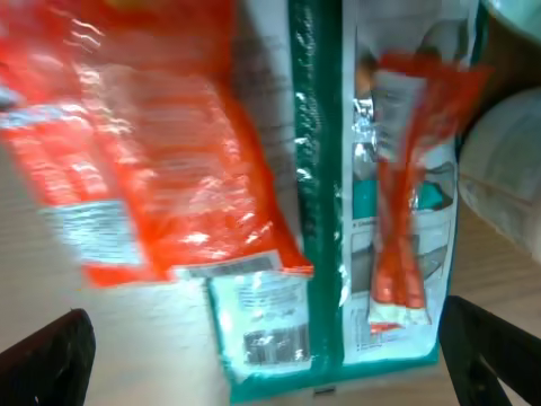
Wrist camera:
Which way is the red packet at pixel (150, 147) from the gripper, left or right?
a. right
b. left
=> b. left
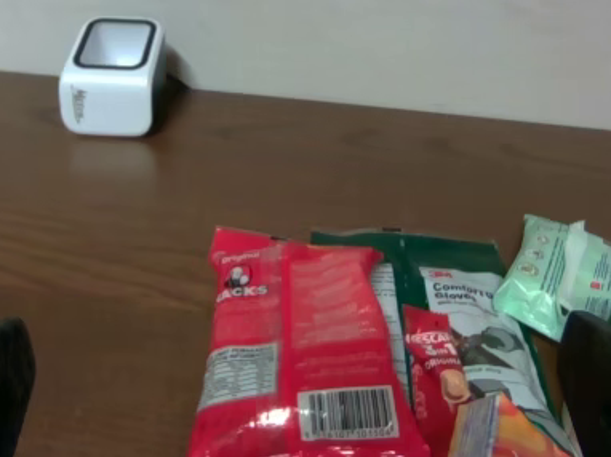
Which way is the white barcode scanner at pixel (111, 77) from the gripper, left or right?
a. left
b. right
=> a. left
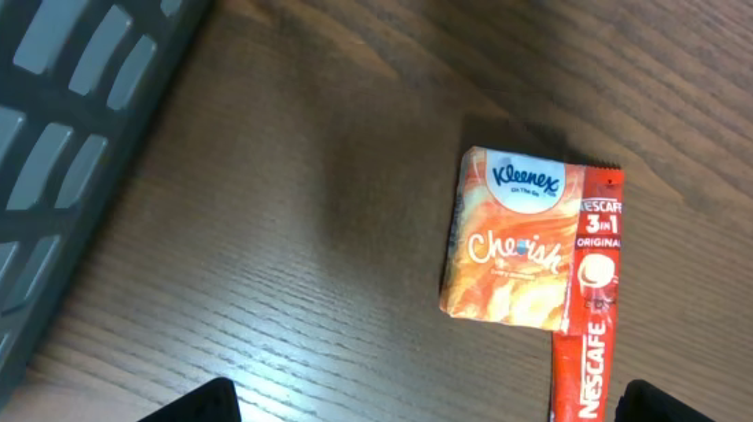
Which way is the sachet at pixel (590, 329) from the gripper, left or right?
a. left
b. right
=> b. right
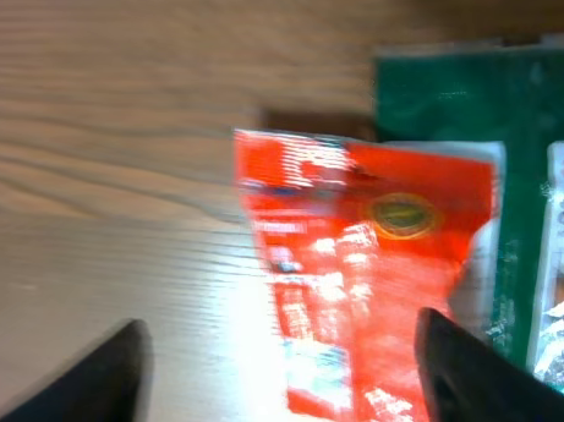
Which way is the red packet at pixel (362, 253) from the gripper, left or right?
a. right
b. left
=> a. right
